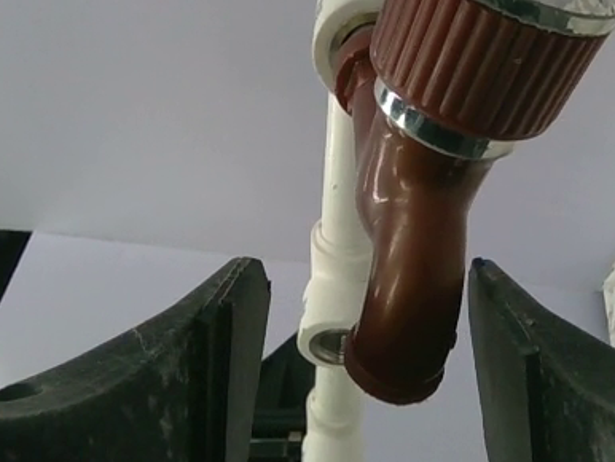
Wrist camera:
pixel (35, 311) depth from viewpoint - 99 cm
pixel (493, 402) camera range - 11 cm
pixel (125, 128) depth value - 82 cm
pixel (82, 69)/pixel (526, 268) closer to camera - pixel (82, 69)
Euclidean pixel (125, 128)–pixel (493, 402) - 78 cm
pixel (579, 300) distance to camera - 98 cm
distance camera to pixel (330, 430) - 39 cm
